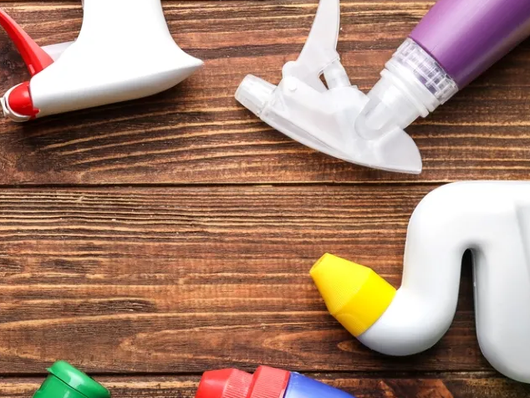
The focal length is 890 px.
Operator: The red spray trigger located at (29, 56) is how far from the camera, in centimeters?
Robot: 44.1
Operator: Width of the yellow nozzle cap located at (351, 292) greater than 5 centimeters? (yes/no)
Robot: no
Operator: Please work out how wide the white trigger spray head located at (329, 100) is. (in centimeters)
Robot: 8.0
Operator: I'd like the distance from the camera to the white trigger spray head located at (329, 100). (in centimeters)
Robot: 44.8
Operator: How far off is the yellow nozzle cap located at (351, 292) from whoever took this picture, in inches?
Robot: 17.1
